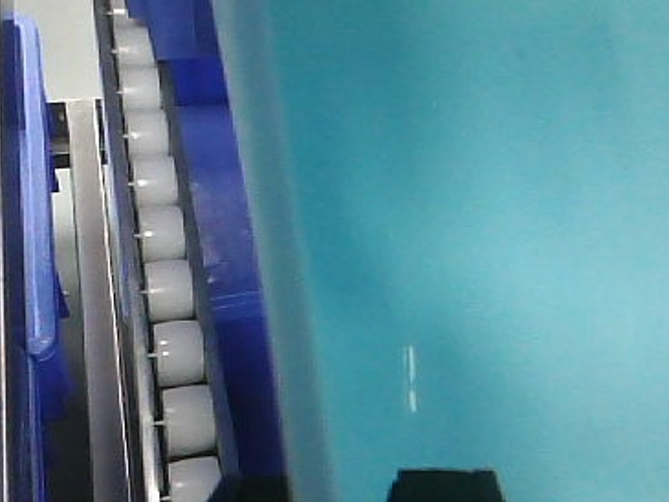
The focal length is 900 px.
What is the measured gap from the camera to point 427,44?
0.680ft

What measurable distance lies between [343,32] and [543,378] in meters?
0.092

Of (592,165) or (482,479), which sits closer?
(482,479)

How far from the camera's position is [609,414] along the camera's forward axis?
7.79 inches

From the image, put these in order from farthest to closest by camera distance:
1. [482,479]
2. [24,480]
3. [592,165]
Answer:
[24,480], [592,165], [482,479]

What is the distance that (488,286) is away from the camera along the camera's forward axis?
201 mm

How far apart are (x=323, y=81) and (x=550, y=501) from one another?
0.110 meters

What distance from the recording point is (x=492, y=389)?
0.661 feet

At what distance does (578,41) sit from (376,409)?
94mm

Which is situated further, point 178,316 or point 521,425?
point 178,316

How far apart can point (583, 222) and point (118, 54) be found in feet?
1.211

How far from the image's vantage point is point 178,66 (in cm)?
50.9

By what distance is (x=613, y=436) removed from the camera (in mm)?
198

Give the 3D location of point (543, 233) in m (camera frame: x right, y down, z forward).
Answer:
(0.046, -0.004, 0.200)

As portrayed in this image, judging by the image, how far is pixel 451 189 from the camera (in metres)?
0.202

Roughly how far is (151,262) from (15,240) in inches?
2.42

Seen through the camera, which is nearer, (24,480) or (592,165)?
(592,165)

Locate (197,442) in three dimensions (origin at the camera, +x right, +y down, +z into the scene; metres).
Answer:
(-0.058, 0.081, 0.379)

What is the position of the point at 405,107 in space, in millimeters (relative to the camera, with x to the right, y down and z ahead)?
(16, -33, 206)

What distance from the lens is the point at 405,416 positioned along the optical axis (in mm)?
201

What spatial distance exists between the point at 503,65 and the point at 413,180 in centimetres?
3.3

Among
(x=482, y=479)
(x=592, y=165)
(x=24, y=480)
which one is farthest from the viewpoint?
(x=24, y=480)

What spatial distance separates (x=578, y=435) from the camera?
0.654 ft
